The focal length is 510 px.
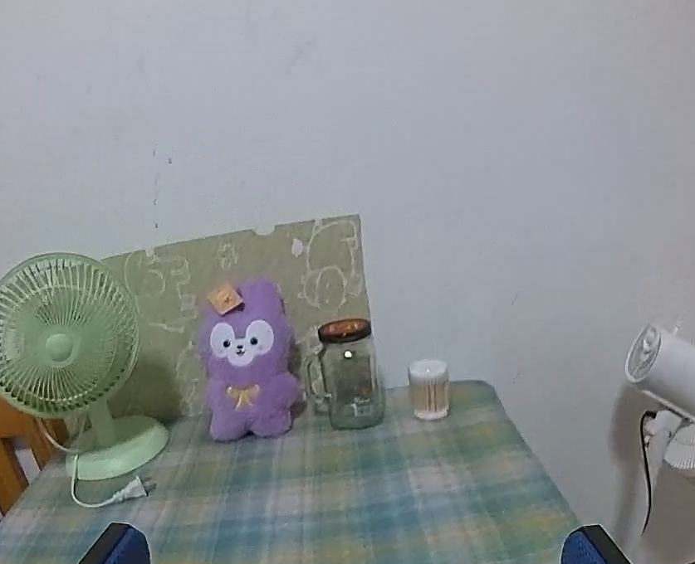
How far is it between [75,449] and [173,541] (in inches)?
10.79

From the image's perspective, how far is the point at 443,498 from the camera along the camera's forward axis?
1.629 feet

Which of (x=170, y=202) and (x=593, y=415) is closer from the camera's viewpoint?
(x=170, y=202)

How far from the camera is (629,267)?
77.7 cm

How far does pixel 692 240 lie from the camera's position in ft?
2.528

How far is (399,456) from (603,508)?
0.583 meters

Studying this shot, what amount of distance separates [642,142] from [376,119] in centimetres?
44.4

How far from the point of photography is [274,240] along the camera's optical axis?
2.453 feet

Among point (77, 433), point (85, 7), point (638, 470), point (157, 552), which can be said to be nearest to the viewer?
point (157, 552)

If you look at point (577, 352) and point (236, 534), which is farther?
point (577, 352)

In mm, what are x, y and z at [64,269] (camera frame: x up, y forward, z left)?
(28, 549, 337)

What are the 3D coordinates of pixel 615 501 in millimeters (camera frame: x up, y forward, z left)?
(-423, 867, -552)

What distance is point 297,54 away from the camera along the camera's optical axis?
0.696 m

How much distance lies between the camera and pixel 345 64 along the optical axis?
702mm

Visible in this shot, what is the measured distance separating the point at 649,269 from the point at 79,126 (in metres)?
0.956

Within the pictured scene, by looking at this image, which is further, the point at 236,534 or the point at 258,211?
the point at 258,211

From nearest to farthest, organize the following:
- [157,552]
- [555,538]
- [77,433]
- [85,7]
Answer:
[555,538], [157,552], [85,7], [77,433]

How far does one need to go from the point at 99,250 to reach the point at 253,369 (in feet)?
1.040

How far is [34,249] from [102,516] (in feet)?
1.475

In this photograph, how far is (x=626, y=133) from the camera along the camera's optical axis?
734 mm

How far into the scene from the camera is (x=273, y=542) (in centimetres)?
46.1

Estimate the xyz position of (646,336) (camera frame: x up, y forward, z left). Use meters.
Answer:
(-0.063, 0.674, -0.448)

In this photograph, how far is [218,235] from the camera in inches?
29.21
